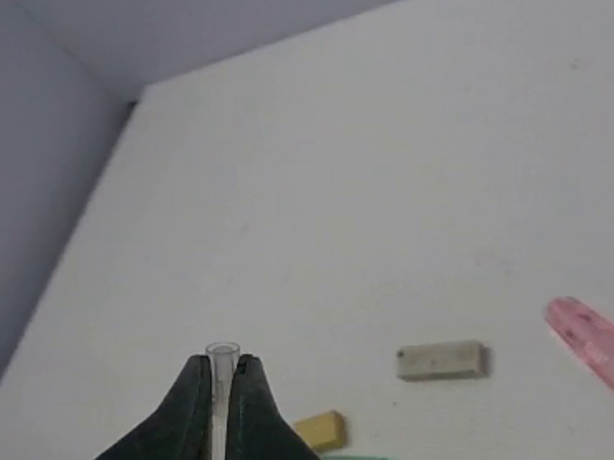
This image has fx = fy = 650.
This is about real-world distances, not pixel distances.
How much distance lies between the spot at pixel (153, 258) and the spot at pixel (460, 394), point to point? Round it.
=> roughly 38 cm
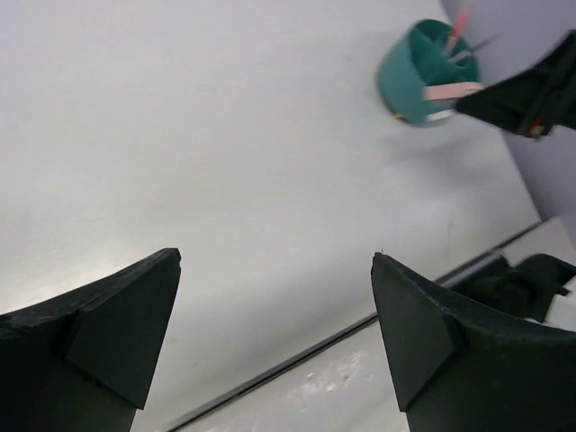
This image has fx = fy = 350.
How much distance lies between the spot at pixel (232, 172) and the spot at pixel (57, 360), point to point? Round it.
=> roughly 42 cm
